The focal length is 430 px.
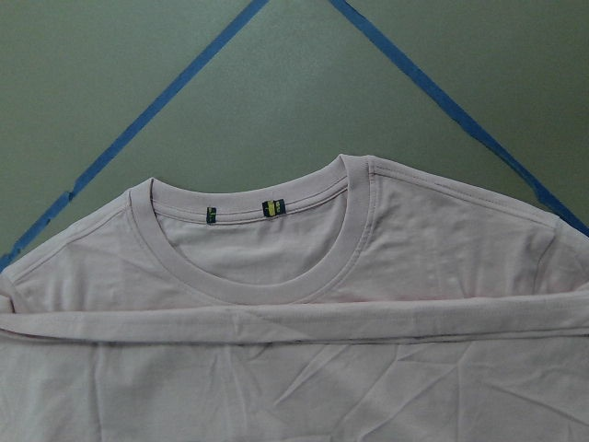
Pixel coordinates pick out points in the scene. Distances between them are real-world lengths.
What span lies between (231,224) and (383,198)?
11.8cm

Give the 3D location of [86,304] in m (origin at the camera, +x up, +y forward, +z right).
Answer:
(-0.069, 0.348, -0.171)

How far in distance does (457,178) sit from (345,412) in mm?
187

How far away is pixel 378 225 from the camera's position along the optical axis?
31.3 cm

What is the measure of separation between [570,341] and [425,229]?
119mm

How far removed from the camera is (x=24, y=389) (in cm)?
35.2

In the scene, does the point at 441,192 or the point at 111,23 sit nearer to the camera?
the point at 441,192

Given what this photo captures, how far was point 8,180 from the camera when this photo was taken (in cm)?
37.2

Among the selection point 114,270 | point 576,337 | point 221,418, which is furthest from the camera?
point 114,270

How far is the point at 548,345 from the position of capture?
0.286 meters

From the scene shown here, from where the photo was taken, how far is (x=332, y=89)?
326mm

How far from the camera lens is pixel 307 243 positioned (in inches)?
12.65

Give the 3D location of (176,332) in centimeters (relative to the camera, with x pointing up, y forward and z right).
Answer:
(-8.9, 33.3, -9.3)

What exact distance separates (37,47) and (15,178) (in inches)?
4.62

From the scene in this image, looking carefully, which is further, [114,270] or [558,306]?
[114,270]

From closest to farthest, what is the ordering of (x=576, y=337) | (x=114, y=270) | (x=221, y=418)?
1. (x=576, y=337)
2. (x=221, y=418)
3. (x=114, y=270)

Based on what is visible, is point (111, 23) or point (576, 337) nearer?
point (576, 337)

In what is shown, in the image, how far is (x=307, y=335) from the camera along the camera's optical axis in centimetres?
31.5

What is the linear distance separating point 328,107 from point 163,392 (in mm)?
255

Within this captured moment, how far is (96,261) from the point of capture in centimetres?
35.0

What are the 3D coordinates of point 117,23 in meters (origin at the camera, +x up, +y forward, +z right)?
(0.168, 0.365, -0.153)

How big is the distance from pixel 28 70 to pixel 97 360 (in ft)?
0.849

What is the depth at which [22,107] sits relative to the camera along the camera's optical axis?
0.373m
